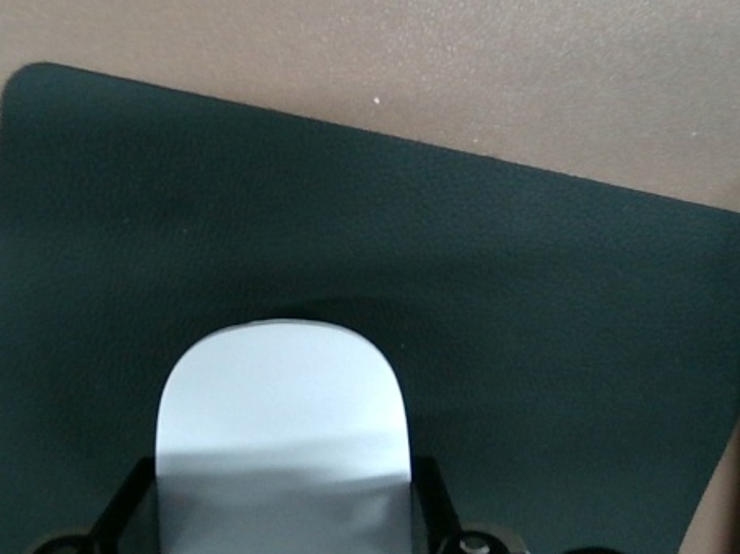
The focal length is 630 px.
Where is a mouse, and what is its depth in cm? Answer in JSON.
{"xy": [282, 447], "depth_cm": 14.3}
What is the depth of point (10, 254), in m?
0.161
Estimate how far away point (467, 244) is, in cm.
16.4
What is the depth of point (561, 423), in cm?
17.9
